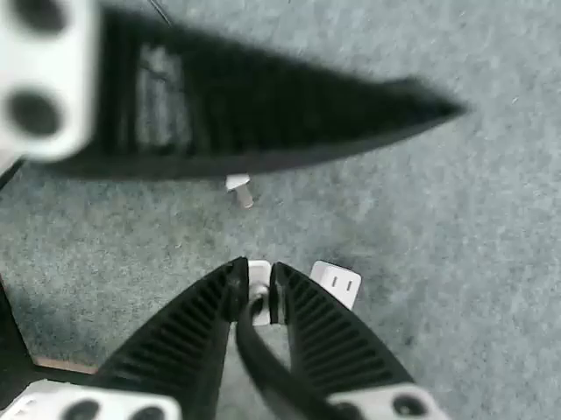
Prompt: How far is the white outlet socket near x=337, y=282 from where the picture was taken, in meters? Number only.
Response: 0.264

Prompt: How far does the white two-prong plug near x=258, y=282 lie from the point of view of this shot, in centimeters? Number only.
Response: 13.2

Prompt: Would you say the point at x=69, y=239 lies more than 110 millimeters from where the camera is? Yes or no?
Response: yes

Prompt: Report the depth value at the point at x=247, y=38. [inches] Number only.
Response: 9.6

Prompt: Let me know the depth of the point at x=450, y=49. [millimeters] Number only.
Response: 267

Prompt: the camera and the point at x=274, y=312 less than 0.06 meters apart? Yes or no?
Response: no

